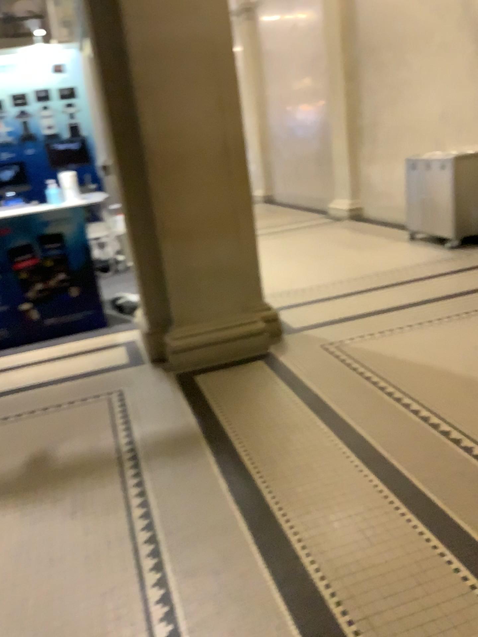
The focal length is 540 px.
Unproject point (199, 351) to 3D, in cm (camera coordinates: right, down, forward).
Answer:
(-27, 27, 374)

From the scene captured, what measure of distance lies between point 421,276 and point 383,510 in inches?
119

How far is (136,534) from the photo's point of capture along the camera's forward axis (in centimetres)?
216

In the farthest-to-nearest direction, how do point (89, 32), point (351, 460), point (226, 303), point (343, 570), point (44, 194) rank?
point (44, 194), point (226, 303), point (89, 32), point (351, 460), point (343, 570)

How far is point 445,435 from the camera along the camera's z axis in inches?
102

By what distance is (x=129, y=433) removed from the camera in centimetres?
295

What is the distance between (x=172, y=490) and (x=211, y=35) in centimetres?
271

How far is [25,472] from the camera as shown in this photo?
2709 millimetres

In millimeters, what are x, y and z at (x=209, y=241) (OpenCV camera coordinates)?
(-195, -477, 3658)

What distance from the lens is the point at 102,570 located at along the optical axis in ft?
6.58

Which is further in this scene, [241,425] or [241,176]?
[241,176]

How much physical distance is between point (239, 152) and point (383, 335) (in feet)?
5.41

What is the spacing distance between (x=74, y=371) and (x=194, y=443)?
1.55 meters

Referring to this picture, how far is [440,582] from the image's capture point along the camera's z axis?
5.77 feet

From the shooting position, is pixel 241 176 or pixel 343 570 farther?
pixel 241 176

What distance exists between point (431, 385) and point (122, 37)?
272 cm

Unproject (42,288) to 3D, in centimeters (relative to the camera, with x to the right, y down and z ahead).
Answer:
(-168, -20, 463)

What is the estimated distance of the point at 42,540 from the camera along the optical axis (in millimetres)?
2207

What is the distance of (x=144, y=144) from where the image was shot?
11.0 feet

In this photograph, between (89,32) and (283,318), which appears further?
(283,318)

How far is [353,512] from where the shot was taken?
2125 mm

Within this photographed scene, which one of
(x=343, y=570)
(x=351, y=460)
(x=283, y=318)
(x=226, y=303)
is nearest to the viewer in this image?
(x=343, y=570)

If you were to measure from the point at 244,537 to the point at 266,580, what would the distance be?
0.23 m
